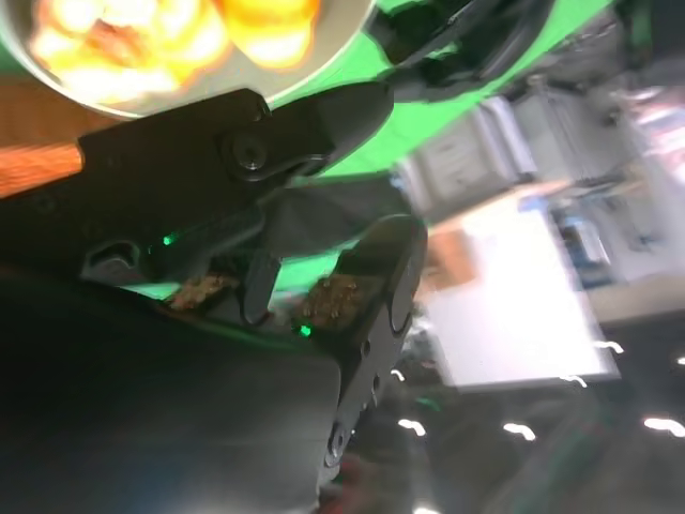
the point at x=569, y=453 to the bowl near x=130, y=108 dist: 4.8 metres
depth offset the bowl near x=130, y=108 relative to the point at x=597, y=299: -4.5 metres
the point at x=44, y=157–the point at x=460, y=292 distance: 2.8 metres
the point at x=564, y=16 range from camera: 0.6 metres
